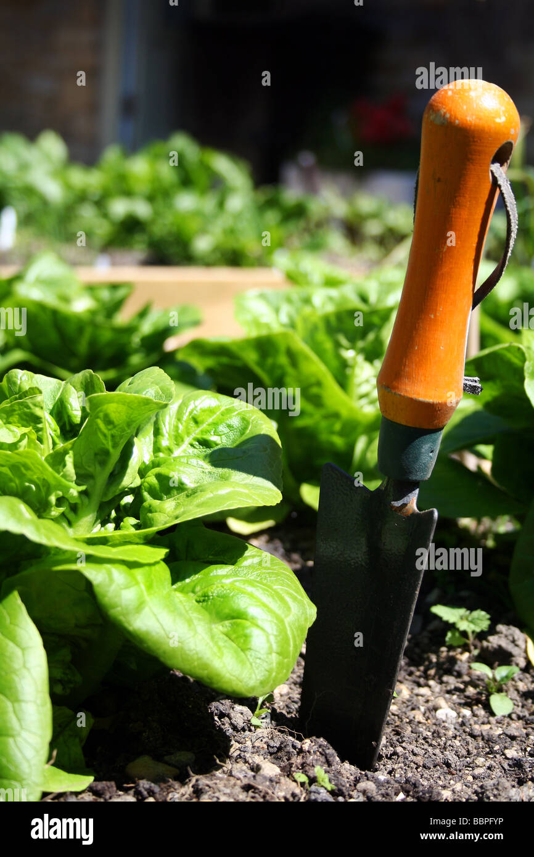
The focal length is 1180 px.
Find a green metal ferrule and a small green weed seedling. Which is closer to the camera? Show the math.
Green metal ferrule: pixel (407, 451), depth ≈ 45.0 cm
Small green weed seedling: pixel (462, 624), depth ≈ 55.2 cm
Comparison: 45.0 < 55.2
Closer: green metal ferrule
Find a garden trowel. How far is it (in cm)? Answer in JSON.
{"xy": [409, 424], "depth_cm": 44.3}
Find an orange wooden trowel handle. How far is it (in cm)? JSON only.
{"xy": [446, 250], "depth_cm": 42.4}
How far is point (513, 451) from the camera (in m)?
0.599
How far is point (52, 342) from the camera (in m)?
0.690
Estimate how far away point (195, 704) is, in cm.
49.6
